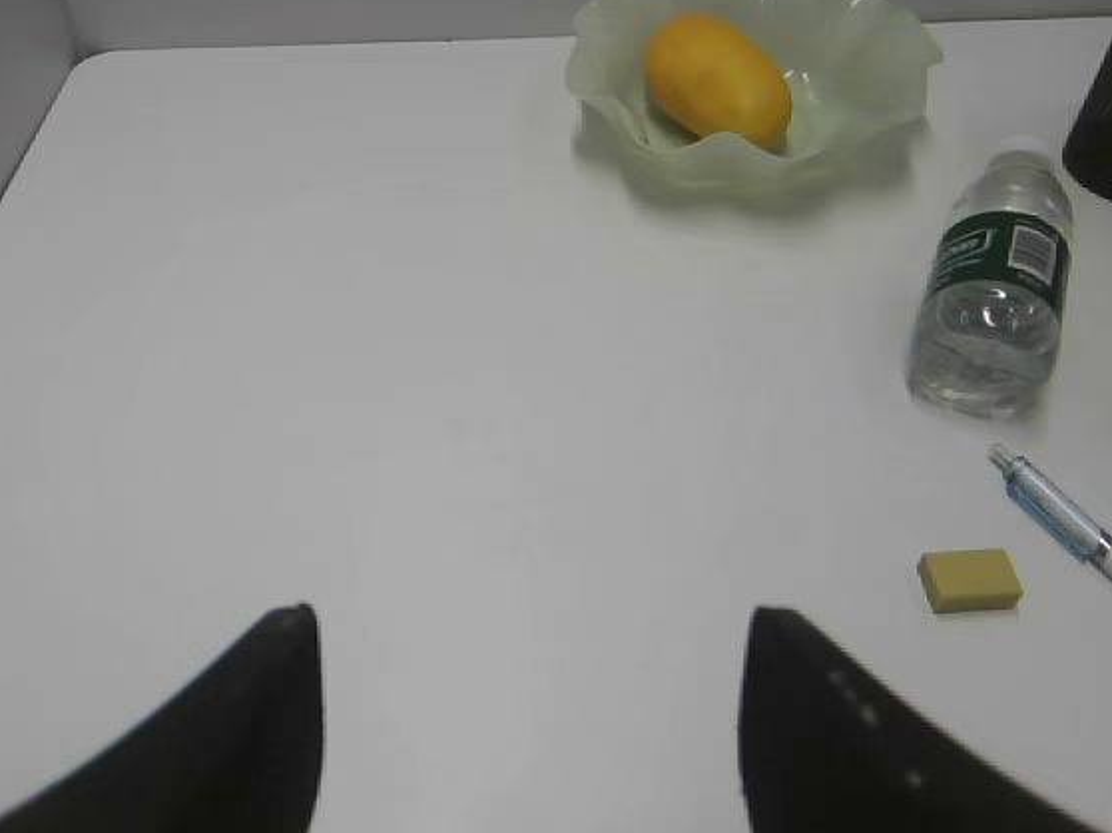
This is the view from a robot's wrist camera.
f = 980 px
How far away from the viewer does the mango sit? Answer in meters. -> 0.556 metres.
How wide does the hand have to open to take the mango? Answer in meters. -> 0.061 metres.
